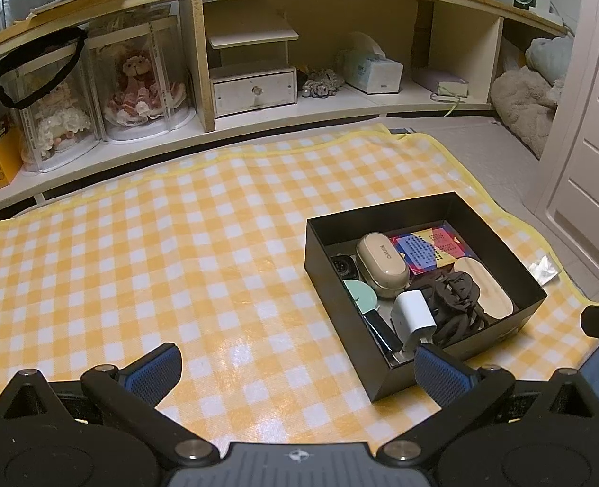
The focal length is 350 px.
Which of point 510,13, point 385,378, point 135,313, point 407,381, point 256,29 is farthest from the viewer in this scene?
point 510,13

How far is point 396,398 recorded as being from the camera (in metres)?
0.28

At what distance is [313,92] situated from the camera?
0.72 metres

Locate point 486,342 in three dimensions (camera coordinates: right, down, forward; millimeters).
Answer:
(178, 92, 296)

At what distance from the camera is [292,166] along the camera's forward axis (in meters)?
0.52

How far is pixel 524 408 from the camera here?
0.251ft

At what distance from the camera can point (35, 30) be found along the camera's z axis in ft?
1.13

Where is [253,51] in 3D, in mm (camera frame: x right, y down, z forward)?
(-107, -450, 740)

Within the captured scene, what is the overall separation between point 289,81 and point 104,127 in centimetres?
37.4

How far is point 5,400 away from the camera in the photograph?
6.2 cm

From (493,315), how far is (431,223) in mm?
146

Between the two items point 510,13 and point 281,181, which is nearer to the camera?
point 281,181

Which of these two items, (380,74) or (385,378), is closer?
(385,378)

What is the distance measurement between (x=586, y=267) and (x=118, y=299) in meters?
0.67

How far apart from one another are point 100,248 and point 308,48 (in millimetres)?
697

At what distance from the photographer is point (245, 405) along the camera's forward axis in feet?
0.91

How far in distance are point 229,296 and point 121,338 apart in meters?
0.12

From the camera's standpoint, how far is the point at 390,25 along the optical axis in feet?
2.70

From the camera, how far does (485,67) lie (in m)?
0.74

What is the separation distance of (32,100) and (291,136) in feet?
1.57

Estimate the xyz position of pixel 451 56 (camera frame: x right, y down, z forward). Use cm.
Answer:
(42.4, -53.0, 82.9)

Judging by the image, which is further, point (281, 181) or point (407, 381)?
point (281, 181)

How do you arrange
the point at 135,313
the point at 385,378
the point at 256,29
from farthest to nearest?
the point at 256,29
the point at 135,313
the point at 385,378
